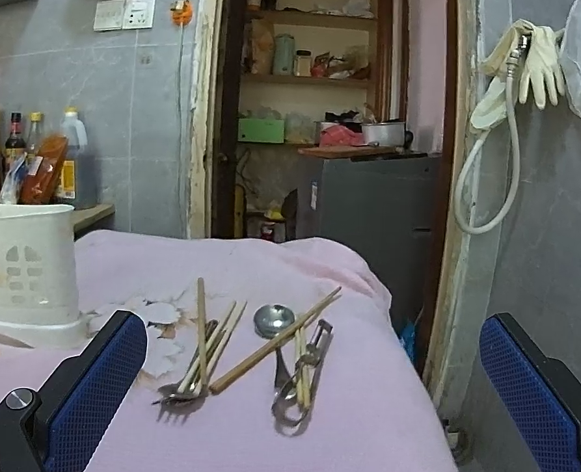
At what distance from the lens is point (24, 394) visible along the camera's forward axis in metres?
0.068

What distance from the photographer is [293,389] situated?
0.985 ft

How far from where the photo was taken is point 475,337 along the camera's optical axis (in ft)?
3.670

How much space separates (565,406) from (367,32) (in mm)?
2465

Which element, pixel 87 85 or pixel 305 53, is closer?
pixel 87 85

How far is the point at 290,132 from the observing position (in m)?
2.172

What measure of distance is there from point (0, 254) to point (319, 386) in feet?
0.993

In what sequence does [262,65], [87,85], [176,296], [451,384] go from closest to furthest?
[176,296], [87,85], [451,384], [262,65]

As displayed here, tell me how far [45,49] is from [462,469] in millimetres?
1719

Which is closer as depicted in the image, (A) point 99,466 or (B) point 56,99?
(A) point 99,466

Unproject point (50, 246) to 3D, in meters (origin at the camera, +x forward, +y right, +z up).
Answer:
(0.312, -0.215, -0.014)

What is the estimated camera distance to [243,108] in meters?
2.238

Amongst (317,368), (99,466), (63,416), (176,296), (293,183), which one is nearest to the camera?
(63,416)

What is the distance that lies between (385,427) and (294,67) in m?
2.188

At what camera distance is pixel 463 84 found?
38.45 inches

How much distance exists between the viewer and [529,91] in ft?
2.736

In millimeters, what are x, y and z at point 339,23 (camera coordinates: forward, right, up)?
(2123, 282, 1253)

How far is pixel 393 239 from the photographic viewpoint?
1.444 meters

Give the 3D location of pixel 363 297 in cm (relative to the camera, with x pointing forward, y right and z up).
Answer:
(49.1, 9.0, -7.7)

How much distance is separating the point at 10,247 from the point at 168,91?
0.742m

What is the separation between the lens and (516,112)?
0.915 meters

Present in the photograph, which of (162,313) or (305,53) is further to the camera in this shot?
(305,53)

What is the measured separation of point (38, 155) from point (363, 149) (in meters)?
1.078
